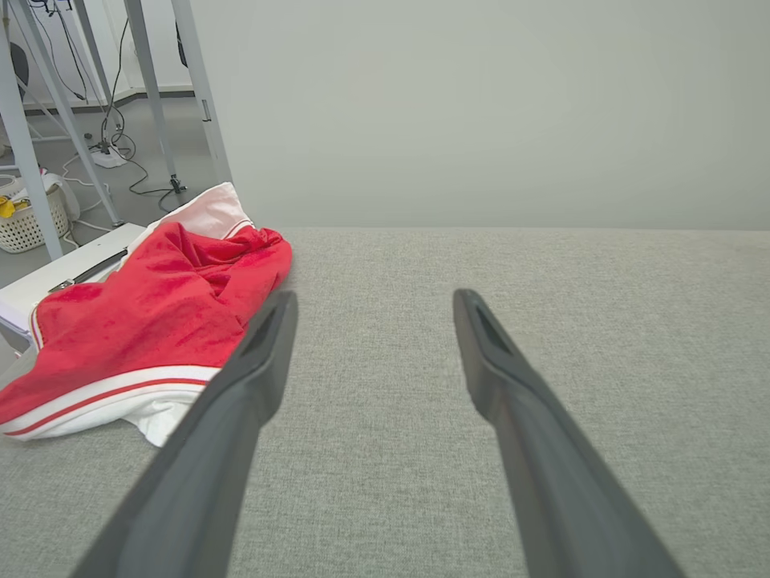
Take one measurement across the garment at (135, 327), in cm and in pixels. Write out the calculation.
True span ≈ 23.5 cm
Edges: (53, 436), (236, 195)
Span in pixels = √((236 − 53)² + (436 − 195)²) = 303 px
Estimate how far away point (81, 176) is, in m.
1.468
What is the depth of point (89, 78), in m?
1.947
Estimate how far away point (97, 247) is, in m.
0.758
